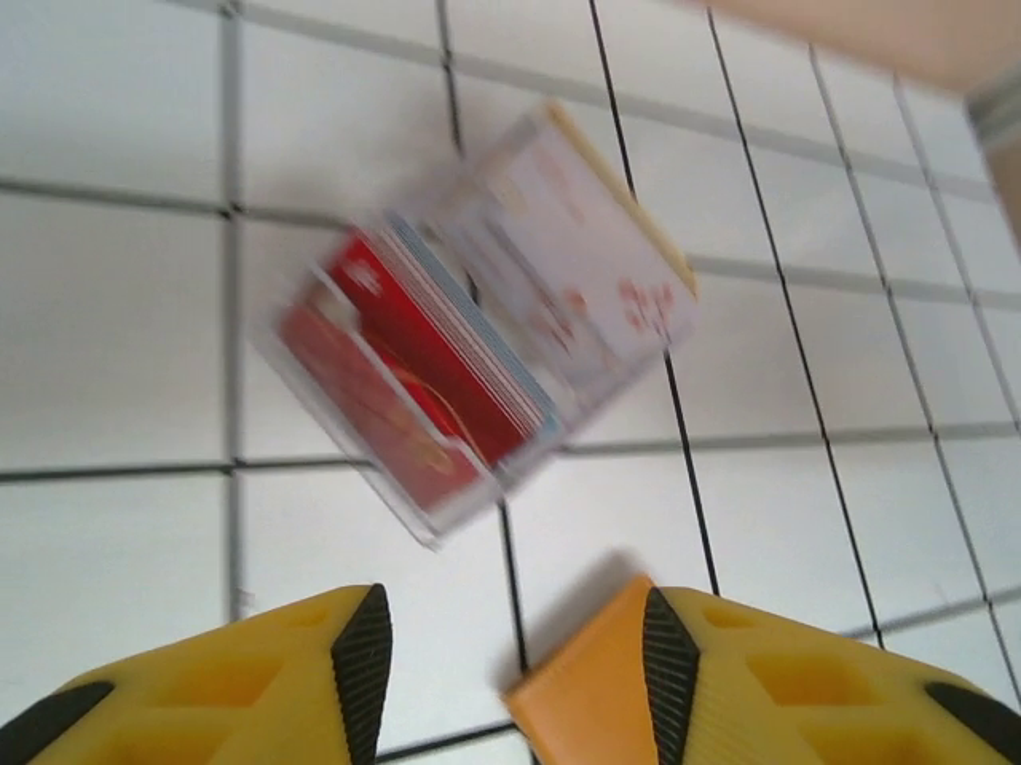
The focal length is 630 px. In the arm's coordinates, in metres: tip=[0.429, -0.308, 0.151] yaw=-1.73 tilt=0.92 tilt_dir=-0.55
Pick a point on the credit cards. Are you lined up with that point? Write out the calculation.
Credit cards: pixel (428, 364)
Going straight down, the gripper lands at: (326, 622)
Offset right in the image ≈ 0.015 m
Offset up in the image ≈ 0.078 m
Image right, in the arm's axes = (cos(yaw), sin(yaw)) = (cos(-1.73), sin(-1.73)) = (-0.159, -0.987)
Image up, in the arm's axes = (-sin(yaw), cos(yaw)) = (0.987, -0.159)
Move = offset right × image right + offset up × image up = 0.015 × (-0.159, -0.987) + 0.078 × (0.987, -0.159) = (0.075, -0.027) m
New position = tip + move = (0.429, -0.308) + (0.075, -0.027) = (0.504, -0.335) m
Distance to move = √(0.075² + (-0.027)²) = 0.080 m
Lined up (within 0.02 m)? 0.080 ≥ 0.02, so no
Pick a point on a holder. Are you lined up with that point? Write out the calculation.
Holder: pixel (583, 689)
Going straight down, the gripper lands at: (326, 622)
Offset right in the image ≈ 0.092 m
Offset up in the image ≈ -0.023 m
Image right, in the arm's axes = (cos(yaw), sin(yaw)) = (cos(-1.73), sin(-1.73)) = (-0.159, -0.987)
Image up, in the arm's axes = (-sin(yaw), cos(yaw)) = (0.987, -0.159)
Move = offset right × image right + offset up × image up = 0.092 × (-0.159, -0.987) + (-0.023) × (0.987, -0.159) = (-0.037, -0.087) m
New position = tip + move = (0.429, -0.308) + (-0.037, -0.087) = (0.392, -0.395) m
Distance to move = √((-0.037)² + (-0.087)²) = 0.095 m
Lined up (within 0.02 m)? 0.095 ≥ 0.02, so no
